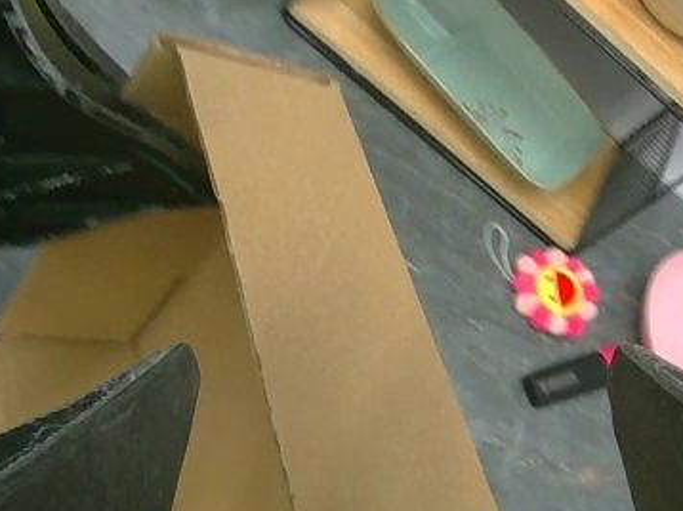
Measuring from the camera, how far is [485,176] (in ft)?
1.867

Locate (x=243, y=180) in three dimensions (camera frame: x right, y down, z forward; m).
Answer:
(-0.026, -0.020, 0.202)

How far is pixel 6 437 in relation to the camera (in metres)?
0.102

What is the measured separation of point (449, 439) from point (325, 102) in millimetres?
113

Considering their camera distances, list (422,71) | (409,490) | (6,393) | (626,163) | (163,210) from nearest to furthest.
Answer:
(409,490), (163,210), (6,393), (422,71), (626,163)

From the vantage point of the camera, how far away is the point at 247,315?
7.12 inches

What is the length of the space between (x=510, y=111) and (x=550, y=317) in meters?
0.176

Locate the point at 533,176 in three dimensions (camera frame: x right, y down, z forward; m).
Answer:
(0.147, -0.061, 0.561)

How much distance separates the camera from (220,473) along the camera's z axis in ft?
0.948

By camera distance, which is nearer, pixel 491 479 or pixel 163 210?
pixel 163 210

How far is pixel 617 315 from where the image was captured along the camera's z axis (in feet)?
1.909

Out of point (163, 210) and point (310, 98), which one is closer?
point (310, 98)

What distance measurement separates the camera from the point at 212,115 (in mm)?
209

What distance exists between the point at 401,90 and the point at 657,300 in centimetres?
26.6

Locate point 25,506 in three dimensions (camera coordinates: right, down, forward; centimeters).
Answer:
(-3.6, 2.9, 8.8)

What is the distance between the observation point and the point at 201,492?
29.4cm

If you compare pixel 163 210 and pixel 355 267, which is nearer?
pixel 355 267

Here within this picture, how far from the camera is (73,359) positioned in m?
0.350

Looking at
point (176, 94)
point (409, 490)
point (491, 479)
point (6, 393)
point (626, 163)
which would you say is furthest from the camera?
point (626, 163)

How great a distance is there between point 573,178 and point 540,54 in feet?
0.362

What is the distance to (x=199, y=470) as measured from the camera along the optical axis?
11.68 inches

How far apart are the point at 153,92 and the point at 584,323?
421mm
